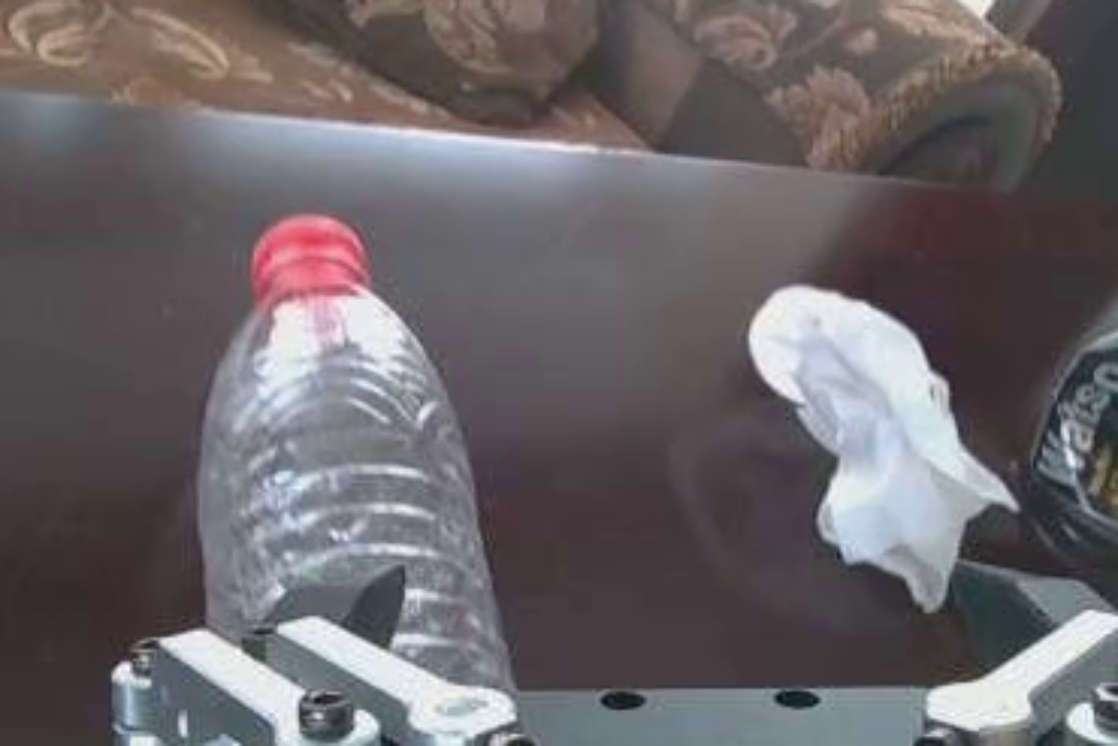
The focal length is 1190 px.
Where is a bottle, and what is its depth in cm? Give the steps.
Location: (336, 481)
Opposite edges: (201, 492), (461, 440)
Apparent span = √((461 - 201)² + (492 - 440)²) = 265 px
True span ≈ 5.9 cm
Distance = focal length · true span / apparent span = 1190 · 5.9 / 265 = 26.5 cm
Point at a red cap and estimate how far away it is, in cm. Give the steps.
Location: (303, 255)
Opposite edges: (252, 262), (360, 247)
Apparent span = √((360 - 252)² + (262 - 247)²) = 109 px
True span ≈ 3.0 cm
Distance = focal length · true span / apparent span = 1190 · 3.0 / 109 = 32.8 cm
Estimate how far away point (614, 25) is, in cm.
152.6
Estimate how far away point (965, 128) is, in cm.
134.6
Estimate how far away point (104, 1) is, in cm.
115.7
